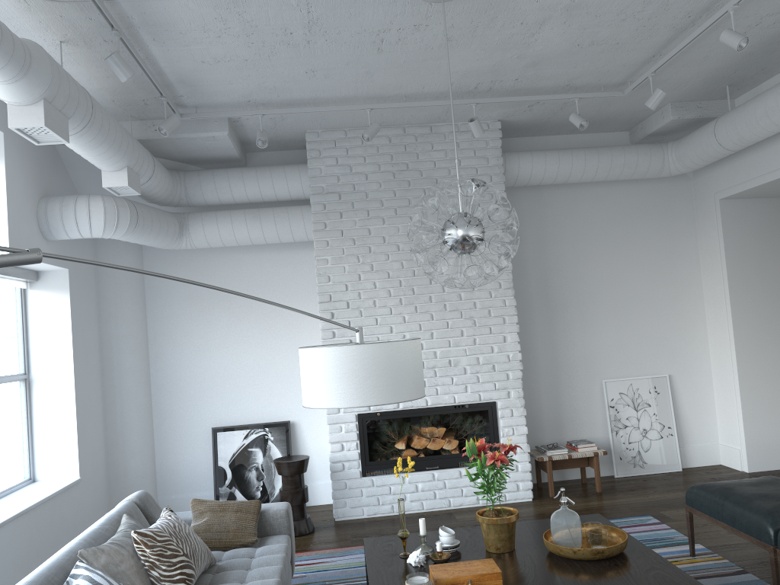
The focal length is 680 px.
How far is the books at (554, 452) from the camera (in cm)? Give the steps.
Opposite edges: (542, 453), (568, 450)
Actual span ≈ 22.4 cm
Apparent span = sqrt((568 - 542)^2 + (453 - 450)^2) = 26 px
Depth = focal length * actual span / apparent span = 680 * 22.4 / 26 = 585.8 cm
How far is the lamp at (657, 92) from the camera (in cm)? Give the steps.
Opposite edges: (652, 75), (647, 107)
Actual span ≈ 23.0 cm
Apparent span = sqrt((652 - 647)^2 + (107 - 75)^2) = 32 px
Depth = focal length * actual span / apparent span = 680 * 23.0 / 32 = 488.8 cm
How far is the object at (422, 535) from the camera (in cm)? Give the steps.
Opposite edges: (419, 519), (429, 555)
Actual span ≈ 18.4 cm
Apparent span = sqrt((429 - 419)^2 + (555 - 519)^2) = 37 px
Depth = focal length * actual span / apparent span = 680 * 18.4 / 37 = 338.2 cm
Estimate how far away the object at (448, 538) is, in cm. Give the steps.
Opposite edges: (447, 526), (447, 551)
Actual span ≈ 12.3 cm
Apparent span = 551 - 526 = 25 px
Depth = focal length * actual span / apparent span = 680 * 12.3 / 25 = 334.6 cm
